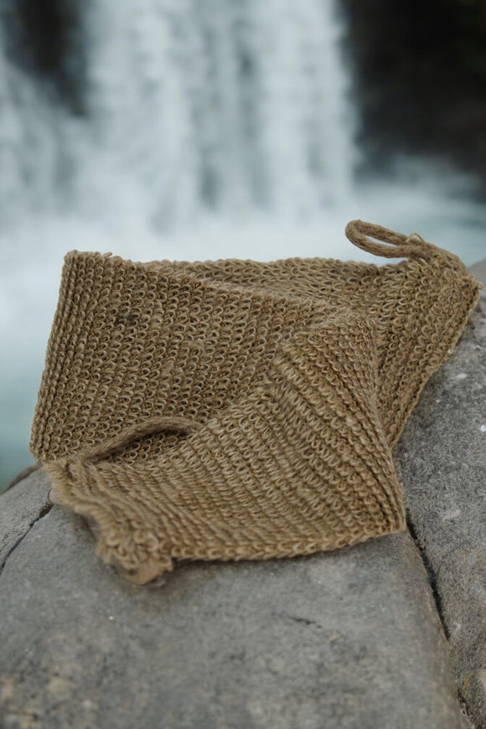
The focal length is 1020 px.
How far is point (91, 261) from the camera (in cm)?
52.8
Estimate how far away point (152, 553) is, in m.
0.421
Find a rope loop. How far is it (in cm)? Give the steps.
Position in the image: (388, 237)
Edges: (345, 231), (444, 251)
Size in pixels = sqrt((444 - 345)^2 + (251 - 231)^2) = 101 px
Physical size: about 5.5 cm
Depth = focal length * physical size / size in pixels = 1020 * 5.5 / 101 = 55.5 cm
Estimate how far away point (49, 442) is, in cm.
51.7
